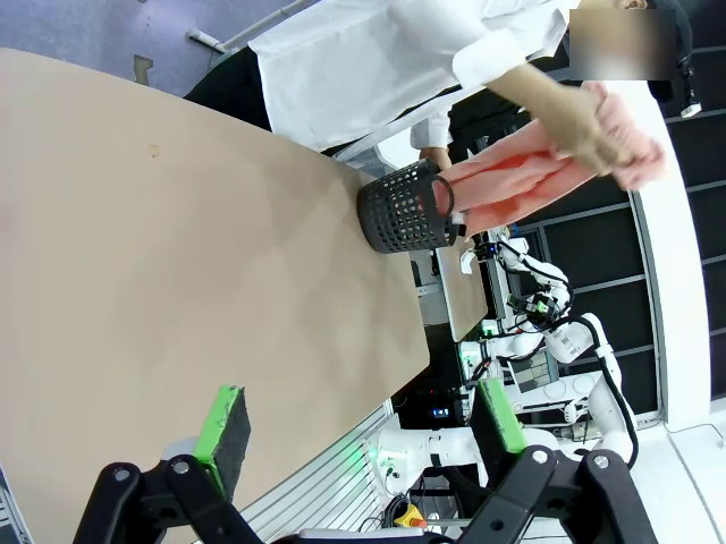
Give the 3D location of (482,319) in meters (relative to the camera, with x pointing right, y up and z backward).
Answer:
(0.850, -0.285, -2.806)

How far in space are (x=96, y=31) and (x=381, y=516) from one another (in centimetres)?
207.9

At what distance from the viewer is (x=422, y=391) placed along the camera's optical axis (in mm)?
2229

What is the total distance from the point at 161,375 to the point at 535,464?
0.442 m

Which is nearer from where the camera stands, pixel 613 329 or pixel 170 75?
pixel 170 75

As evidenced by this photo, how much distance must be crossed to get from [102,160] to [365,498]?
3.347 ft

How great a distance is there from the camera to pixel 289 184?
2.506 ft

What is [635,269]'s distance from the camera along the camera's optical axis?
396.0 centimetres

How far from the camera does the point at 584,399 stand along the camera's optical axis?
8.959ft

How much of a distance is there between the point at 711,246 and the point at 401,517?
15.000ft

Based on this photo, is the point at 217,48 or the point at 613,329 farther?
the point at 613,329

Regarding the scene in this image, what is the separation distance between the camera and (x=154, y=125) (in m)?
0.483

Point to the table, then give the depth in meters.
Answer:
(171, 251), 0.486 meters

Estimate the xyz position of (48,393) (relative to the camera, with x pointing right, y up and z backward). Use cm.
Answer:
(-30.0, -11.0, -30.1)

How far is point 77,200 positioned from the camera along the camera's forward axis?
368 mm

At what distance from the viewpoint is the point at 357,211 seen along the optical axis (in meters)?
1.021

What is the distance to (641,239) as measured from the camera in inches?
153.34

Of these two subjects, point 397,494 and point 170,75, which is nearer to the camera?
point 397,494
